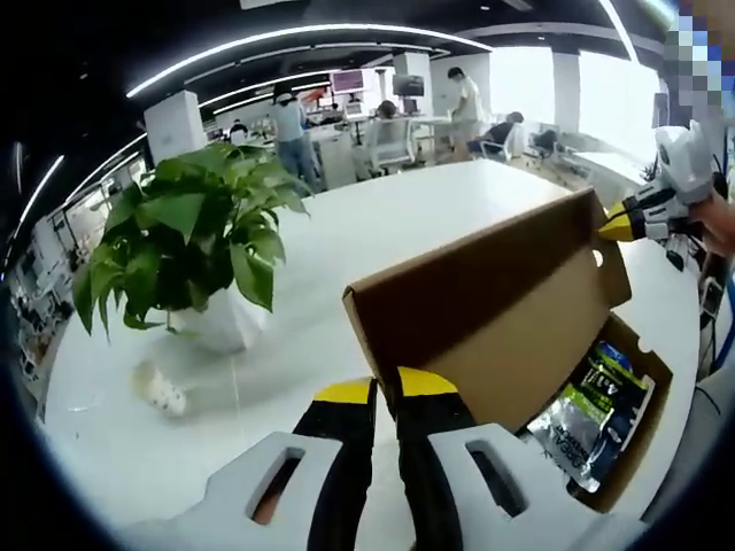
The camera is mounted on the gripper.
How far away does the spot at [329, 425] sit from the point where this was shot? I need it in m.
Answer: 0.067m.
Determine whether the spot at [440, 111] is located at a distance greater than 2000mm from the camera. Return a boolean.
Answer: True
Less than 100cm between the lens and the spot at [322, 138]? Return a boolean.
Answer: False
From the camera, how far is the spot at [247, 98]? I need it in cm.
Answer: 434.6cm.
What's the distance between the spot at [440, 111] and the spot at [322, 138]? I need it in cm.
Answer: 453.7cm.
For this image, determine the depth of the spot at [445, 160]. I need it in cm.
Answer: 355.7cm.
